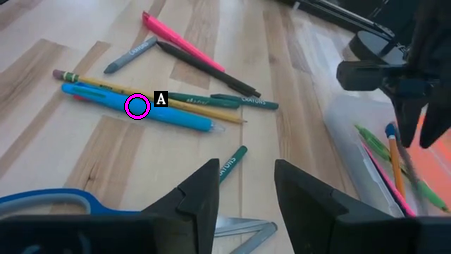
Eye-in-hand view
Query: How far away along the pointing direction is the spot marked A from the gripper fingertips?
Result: 106 mm from the fingertips.
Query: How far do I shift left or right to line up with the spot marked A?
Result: Close to 91 mm to the left.
